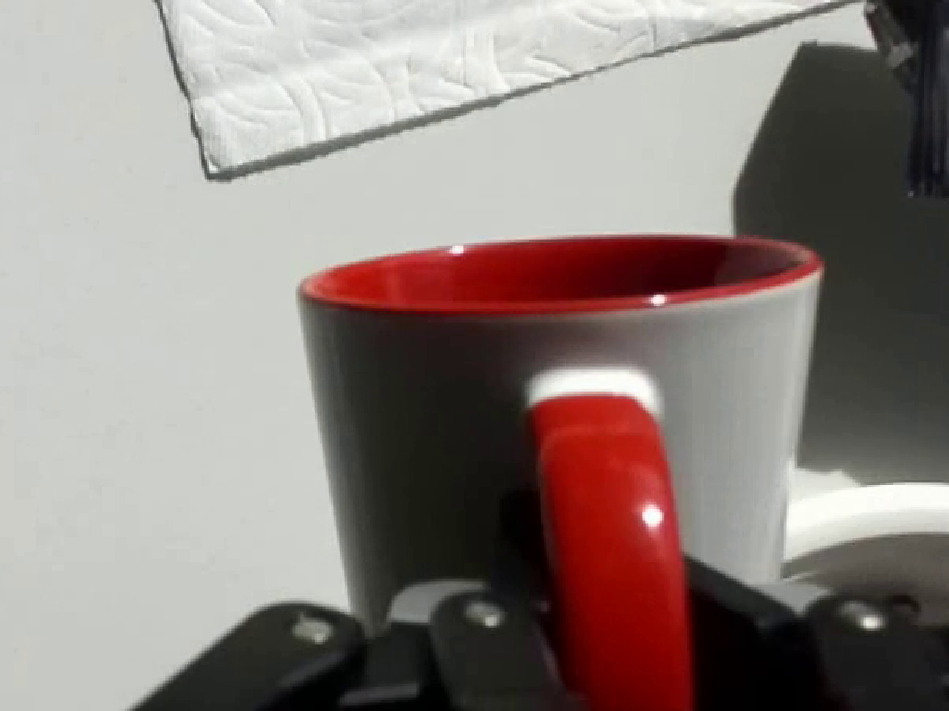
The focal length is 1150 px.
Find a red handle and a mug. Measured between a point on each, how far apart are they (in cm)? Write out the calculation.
Red handle: pixel (601, 465), depth ≈ 13.5 cm
Mug: pixel (573, 371), depth ≈ 15.0 cm
Difference in the image plane ≈ 1.2 cm
Depth difference = 15.0 − 13.5 = 1.5 cm
Straight-line distance = √(difference in the image plane² + depth difference²) = √(1.2² + 1.5²) = 1.9 cm
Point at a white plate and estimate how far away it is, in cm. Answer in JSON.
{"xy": [894, 539], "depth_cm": 31.8}
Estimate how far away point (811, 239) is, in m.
0.34
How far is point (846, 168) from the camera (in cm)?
33.8
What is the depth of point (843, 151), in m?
0.34
